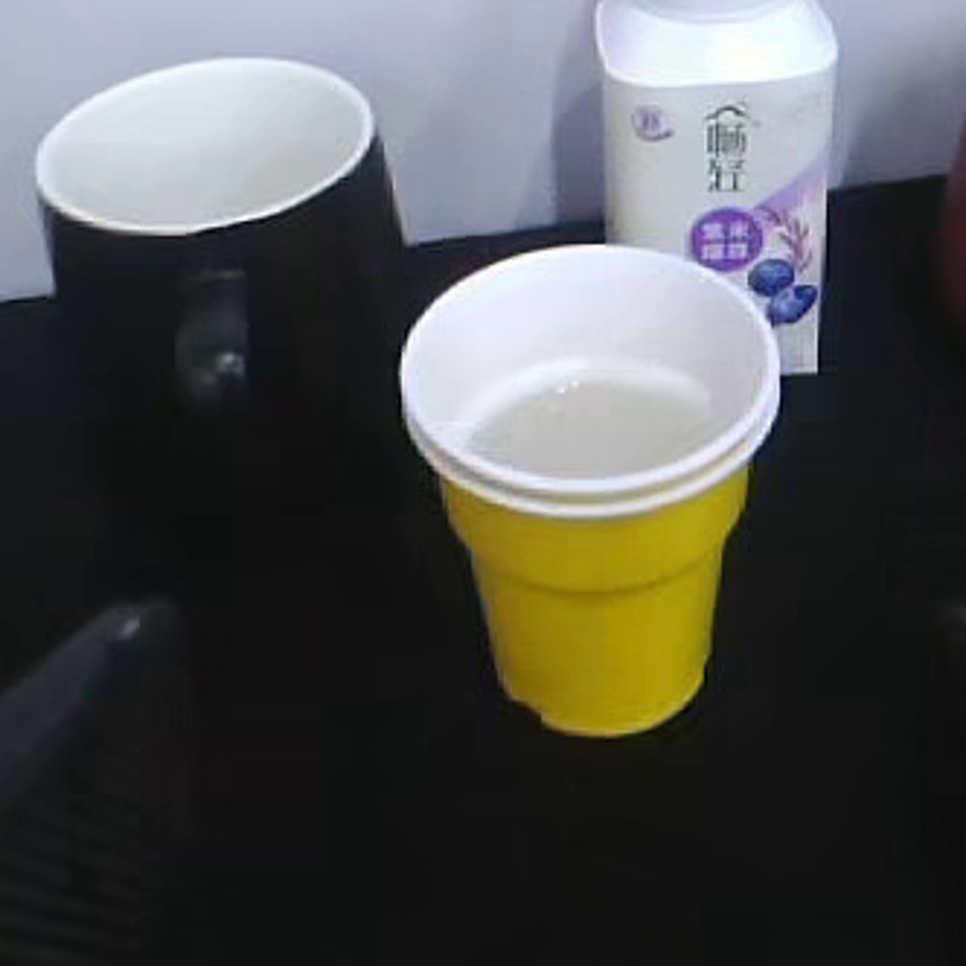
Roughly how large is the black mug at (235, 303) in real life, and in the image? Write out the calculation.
Real size ≈ 12.0 cm
Edge pixels: (192, 66), (273, 510)
Size in pixels = sqrt((273 - 192)^2 + (510 - 66)^2) = 451 px
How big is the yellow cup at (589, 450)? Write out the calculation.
Real size ≈ 9.9 cm
Edge pixels: (589, 248), (589, 734)
Size in pixels = 734 - 248 = 486 px
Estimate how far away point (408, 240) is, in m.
0.455
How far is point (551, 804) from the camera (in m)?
0.282
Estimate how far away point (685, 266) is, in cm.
28.8
